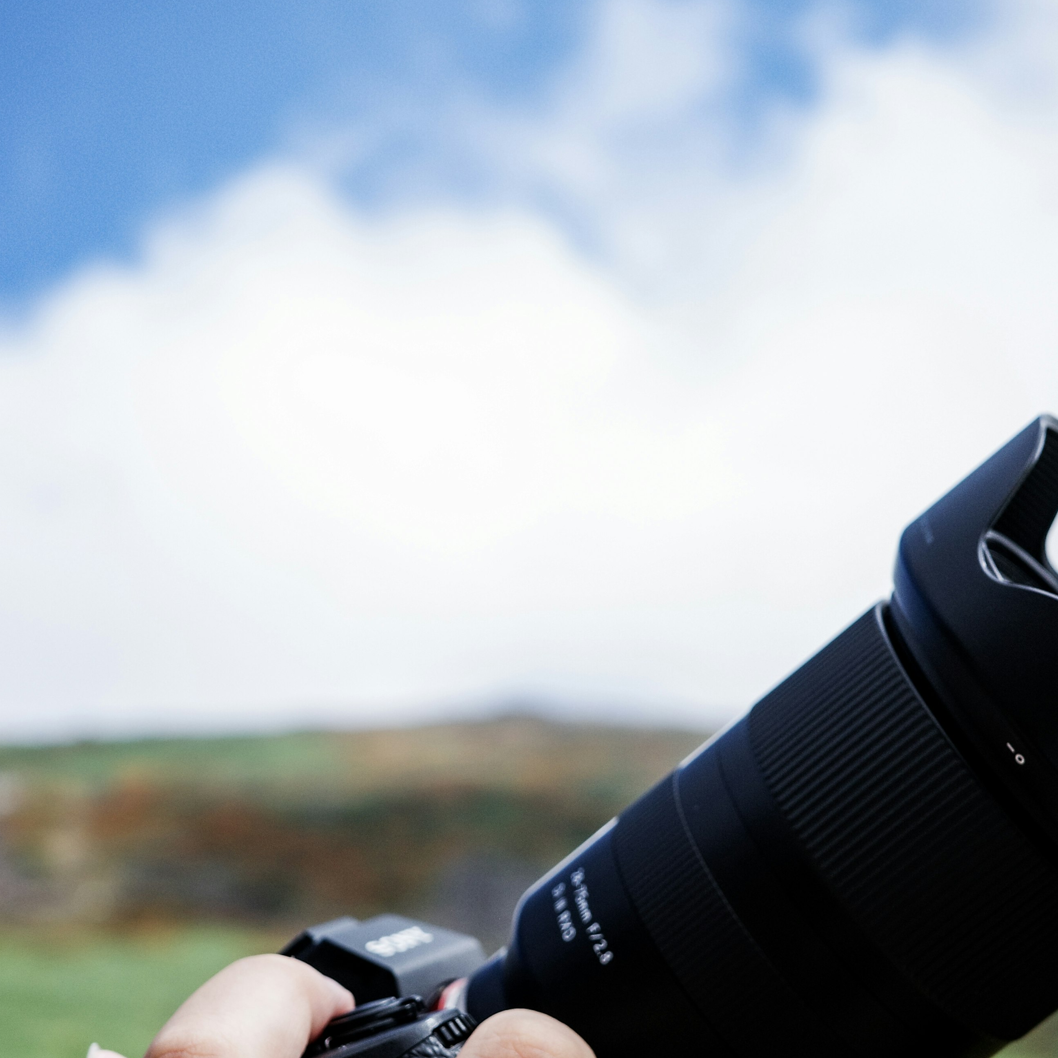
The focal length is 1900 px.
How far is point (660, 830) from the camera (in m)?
0.35
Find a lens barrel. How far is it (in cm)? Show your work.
Position in the image: (810, 923)
Edges: (476, 1017), (1041, 843)
Span in pixels = sqrt((1041 - 476)^2 + (1017 - 843)^2) = 591 px
True span: about 10.2 cm
Depth = focal length * true span / span in pixels = 1900 * 10.2 / 591 = 32.8 cm
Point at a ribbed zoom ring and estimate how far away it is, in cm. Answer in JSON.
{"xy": [927, 843], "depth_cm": 31.8}
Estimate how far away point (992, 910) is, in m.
0.32
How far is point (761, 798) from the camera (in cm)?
33.5
